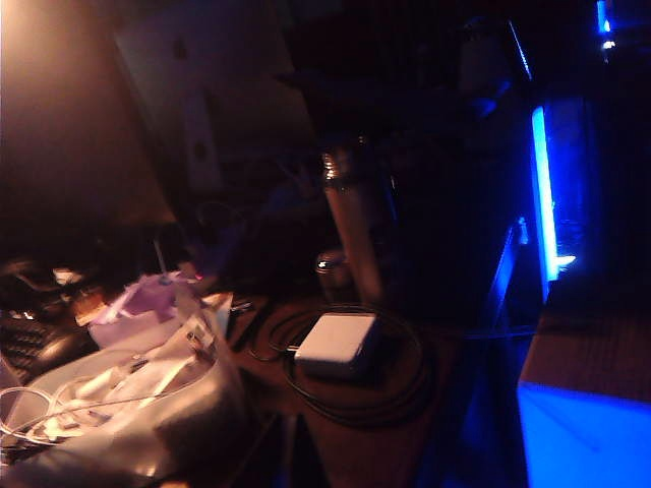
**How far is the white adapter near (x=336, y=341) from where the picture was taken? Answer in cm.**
The white adapter near (x=336, y=341) sits about 52.5 cm away.

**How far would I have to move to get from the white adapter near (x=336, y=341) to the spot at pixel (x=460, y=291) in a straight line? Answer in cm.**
Best guess: 18.0 cm.

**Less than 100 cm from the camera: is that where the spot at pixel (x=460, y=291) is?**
Yes.

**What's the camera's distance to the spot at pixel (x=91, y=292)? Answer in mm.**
934 mm or so.

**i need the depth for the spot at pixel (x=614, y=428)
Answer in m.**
Estimated at 0.356 m.

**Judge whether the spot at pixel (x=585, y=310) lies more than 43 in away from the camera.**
No.

